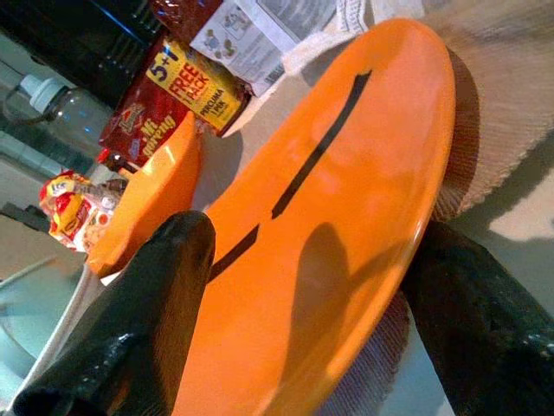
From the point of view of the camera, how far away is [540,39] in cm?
10.3

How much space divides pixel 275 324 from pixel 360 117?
0.095 meters

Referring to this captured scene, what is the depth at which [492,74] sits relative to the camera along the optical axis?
11.4 centimetres

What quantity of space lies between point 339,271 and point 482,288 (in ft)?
0.145

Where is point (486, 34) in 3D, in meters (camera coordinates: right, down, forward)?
(0.072, -0.058, 0.120)

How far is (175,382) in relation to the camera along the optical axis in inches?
2.69

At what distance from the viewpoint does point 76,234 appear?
0.538m

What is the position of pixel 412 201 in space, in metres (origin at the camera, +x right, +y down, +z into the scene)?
(0.033, 0.000, 0.083)

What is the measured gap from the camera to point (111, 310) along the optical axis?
6.0cm

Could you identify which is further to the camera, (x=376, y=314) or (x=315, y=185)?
(x=315, y=185)

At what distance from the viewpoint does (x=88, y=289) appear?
0.247 meters

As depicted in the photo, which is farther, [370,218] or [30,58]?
[30,58]

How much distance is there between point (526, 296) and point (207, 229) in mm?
73

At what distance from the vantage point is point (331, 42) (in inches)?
11.38

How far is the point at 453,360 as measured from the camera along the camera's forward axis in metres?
0.070

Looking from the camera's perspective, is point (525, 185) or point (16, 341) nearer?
point (525, 185)

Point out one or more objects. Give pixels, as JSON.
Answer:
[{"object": "plate", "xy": [345, 198]}]

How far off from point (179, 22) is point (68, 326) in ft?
1.062
